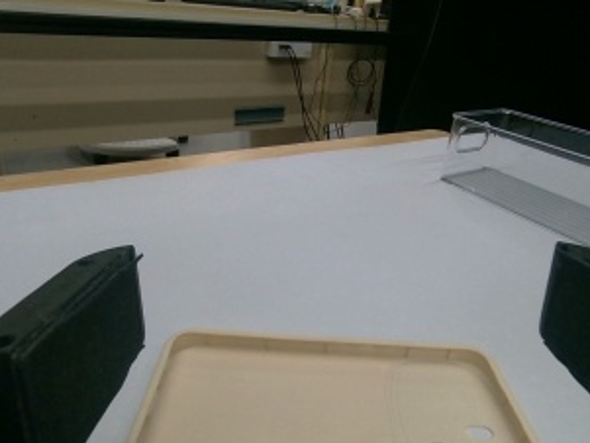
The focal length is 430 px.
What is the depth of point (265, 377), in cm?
21.3
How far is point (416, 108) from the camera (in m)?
1.538
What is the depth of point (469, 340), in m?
0.250
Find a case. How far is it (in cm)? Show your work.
Location: (322, 406)
Endpoints: (144, 400), (512, 400)
Size in pixels = 512 − 144 = 368 px
Physical size ≈ 17.4 cm
Distance from the camera = focal length × physical size / size in pixels = 430 × 17.4 / 368 = 20.3 cm
